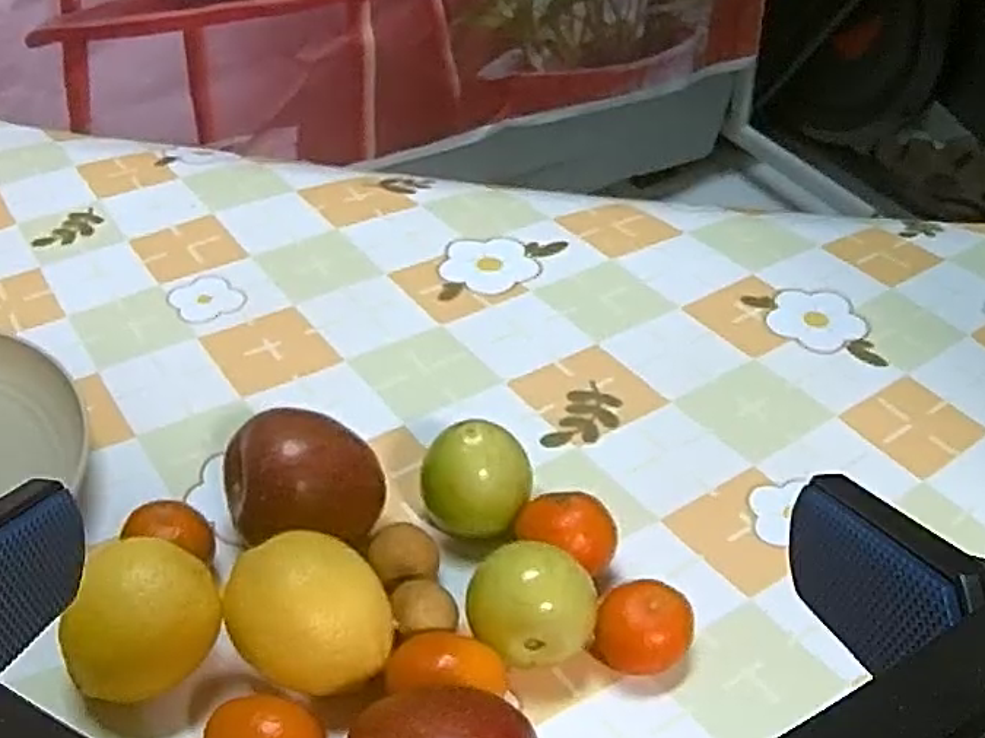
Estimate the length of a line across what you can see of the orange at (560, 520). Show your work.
Actual span ~ 3.8 cm
Edge pixels: (527, 504), (615, 547)
Span in the image = sqrt((615 - 527)**2 + (547 - 504)**2) = 98 px
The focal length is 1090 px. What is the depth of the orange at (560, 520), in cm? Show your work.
Distance = focal length * actual span / span in the image = 1090 * 3.8 / 98 = 42.3 cm
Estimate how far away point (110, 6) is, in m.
1.028
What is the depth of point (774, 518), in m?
0.443
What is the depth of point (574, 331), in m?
0.556
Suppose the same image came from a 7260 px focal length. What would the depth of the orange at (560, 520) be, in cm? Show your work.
Distance = focal length * actual span / span in the image = 7260 * 3.8 / 98 = 281.5 cm
